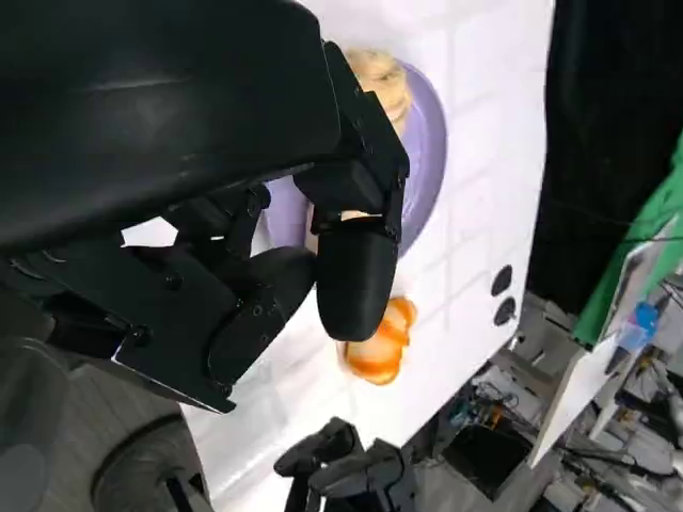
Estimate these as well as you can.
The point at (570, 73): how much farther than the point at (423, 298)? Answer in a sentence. The extra depth of the point at (570, 73) over the point at (423, 298) is 18.5 cm.
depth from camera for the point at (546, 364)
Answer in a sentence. The camera is separated from the point at (546, 364) by 270.3 cm.
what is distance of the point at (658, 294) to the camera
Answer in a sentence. The point at (658, 294) has a depth from the camera of 148.0 cm.
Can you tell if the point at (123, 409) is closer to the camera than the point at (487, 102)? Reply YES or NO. NO
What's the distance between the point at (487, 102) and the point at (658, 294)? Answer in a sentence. The estimated distance from the point at (658, 294) to the point at (487, 102) is 143.2 cm.
